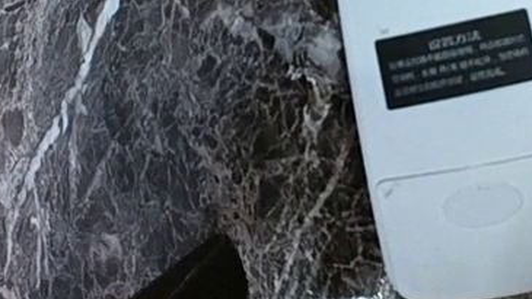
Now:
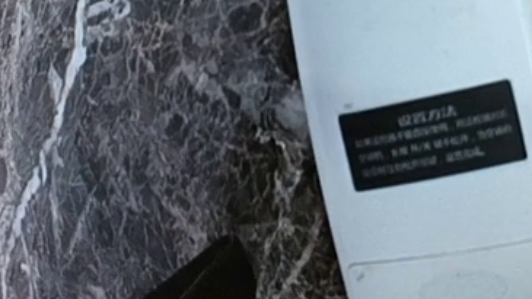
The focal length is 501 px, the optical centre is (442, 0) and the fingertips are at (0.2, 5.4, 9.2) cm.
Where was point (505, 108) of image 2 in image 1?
[522, 33]
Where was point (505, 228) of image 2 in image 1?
[521, 142]
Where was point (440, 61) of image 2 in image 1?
out of view
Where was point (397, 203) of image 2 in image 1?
[426, 119]
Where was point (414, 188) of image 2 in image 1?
[442, 105]
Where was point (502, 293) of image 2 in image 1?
[518, 206]
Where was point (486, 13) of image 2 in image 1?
out of view
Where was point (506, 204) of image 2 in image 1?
[523, 120]
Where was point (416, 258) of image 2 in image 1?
[441, 173]
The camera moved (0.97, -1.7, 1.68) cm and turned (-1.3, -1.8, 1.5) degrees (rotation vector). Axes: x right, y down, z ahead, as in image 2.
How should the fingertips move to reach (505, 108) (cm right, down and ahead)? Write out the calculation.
In image 1: (522, 33)
Lens distortion: small
With the camera's turn undone = (522, 33) rotated by (1.3, 1.8, -1.5) degrees = (539, 19)
Disparity in y = 19 - 108 = -89 px
Pixels from centre = 19 - 0 = 19 px
Depth = (focal length × move down - pixels from centre × move ahead) / disparity = (501 × (-1.7) - 19 × 1.68) / (-89) = (-851.7 - 31.92) / (-89) = -883.62 / (-89) = 9.9 cm
Right of the camera = (x - centre x) × depth / focal length = (505 - 442) × 9.9 / 501 = 1.2 cm
Down from the camera = (y - centre y) × depth / focal length = (108 - 0) × 9.9 / 501 = 2.1 cm
Offset = (right, down, depth) - fingertips = (1.2, 2.1, 9.9) - (0.2, 5.4, 9.2) = (1.0, -3.3, 0.7) cm
Between the fingers? no
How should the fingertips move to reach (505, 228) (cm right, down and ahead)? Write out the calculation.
In image 1: (521, 142)
Lens distortion: too large to triangulate
Depth ≈ 9.5 cm
Right of the camera ≈ 1.3 cm
Down from the camera ≈ 4.7 cm
Offset = (right, down, depth) - fingertips = (1.3, 4.7, 9.5) - (0.2, 5.4, 9.2) = (1.1, -0.7, 0.3) cm
Between the fingers? maybe
